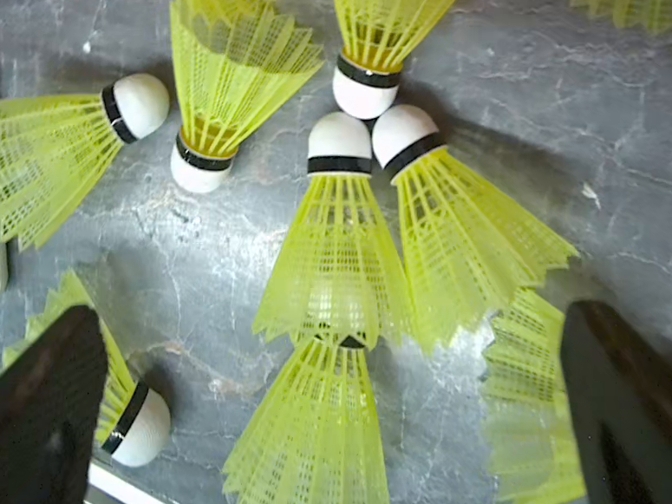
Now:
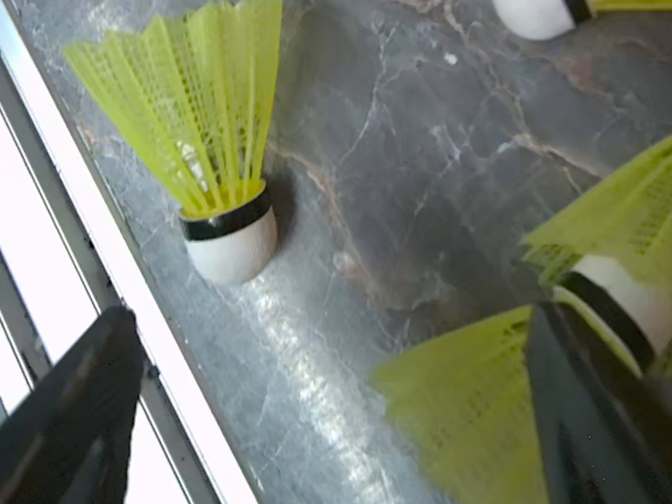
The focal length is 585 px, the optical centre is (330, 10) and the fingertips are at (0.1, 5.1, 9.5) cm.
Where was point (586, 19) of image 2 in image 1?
[232, 160]
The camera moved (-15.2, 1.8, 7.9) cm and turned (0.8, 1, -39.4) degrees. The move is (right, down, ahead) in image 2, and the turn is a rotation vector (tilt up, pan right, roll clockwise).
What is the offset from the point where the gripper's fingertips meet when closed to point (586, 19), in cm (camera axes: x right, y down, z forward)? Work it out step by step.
Match in image 1: (232, 160)
Lens distortion: small
Corrected for the turn = (232, 160) rotated by (-0.8, -1, 39.4) degrees = (146, 68)
Parallax in x = 146 - 586 = -440 px
Pixels from centre = 146 - 330 = -184 px
Depth = (focal length * move right - pixels from centre * move ahead) / parallax = (585 * (-15.2) - (-184) * 7.9) / (-440) = (-8892 - (-1453.6)) / (-440) = -7438.4 / (-440) = 16.9 cm
Right of the camera = (x - centre x) * depth / focal length = (586 - 330) * 16.9 / 585 = 7.4 cm
Down from the camera = (y - centre y) * depth / focal length = (19 - 10) * 16.9 / 585 = 0.3 cm
From the fingertips = (right, down, depth) - fingertips = (7.4, 0.3, 16.9) - (0.1, 5.1, 9.5) = (7.3, -4.8, 7.4) cm
Is that point where the fingertips would close? no
